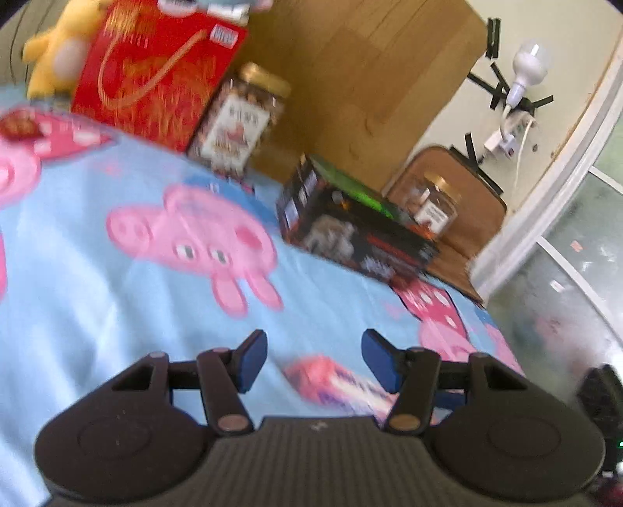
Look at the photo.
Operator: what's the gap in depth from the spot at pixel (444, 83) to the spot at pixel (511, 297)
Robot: 21.4 centimeters
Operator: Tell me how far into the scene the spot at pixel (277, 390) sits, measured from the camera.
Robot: 17.2 centimeters
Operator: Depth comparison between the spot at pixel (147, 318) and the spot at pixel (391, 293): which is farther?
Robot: the spot at pixel (391, 293)
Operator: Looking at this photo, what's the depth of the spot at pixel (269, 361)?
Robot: 18.6 centimeters
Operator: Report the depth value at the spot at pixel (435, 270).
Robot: 58.6 centimeters
